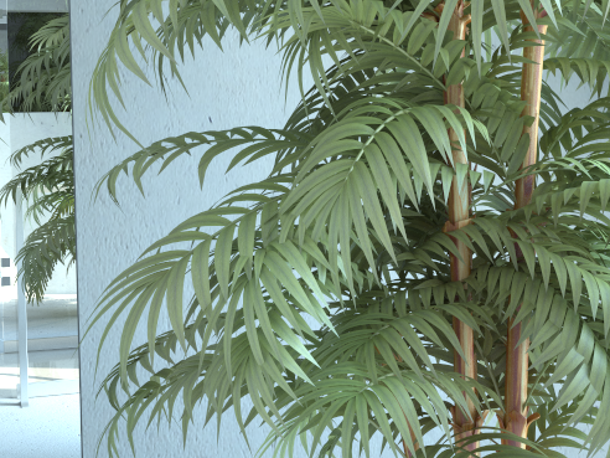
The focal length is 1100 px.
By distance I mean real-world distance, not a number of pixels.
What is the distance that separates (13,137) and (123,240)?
0.31 m

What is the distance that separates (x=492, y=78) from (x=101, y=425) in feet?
4.15

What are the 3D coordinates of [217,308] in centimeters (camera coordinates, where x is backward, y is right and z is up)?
(-107, -9, -8)

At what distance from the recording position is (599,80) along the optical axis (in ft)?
4.71

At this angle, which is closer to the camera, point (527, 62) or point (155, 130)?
point (527, 62)

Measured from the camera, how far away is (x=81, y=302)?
2287 mm

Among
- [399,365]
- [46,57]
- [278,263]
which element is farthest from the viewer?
[46,57]

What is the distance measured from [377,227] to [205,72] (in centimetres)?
131

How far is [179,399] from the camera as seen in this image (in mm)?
2368

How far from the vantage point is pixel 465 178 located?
1.31m

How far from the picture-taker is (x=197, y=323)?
3.55 ft

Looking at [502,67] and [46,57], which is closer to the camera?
[502,67]

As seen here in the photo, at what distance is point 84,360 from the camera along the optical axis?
2.30 meters

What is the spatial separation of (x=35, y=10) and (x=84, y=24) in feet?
0.34

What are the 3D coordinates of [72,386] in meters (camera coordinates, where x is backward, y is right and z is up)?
(-2.31, -0.48, -0.33)

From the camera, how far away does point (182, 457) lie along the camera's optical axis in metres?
2.38

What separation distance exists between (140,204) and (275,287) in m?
1.29

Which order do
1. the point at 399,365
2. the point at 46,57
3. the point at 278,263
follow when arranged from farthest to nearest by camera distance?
1. the point at 46,57
2. the point at 399,365
3. the point at 278,263

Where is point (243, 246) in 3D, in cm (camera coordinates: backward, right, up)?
(-111, -6, -2)

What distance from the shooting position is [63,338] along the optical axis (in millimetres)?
2296

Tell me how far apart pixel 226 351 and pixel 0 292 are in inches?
51.5

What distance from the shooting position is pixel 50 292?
2.28 meters

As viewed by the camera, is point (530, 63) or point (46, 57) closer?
point (530, 63)
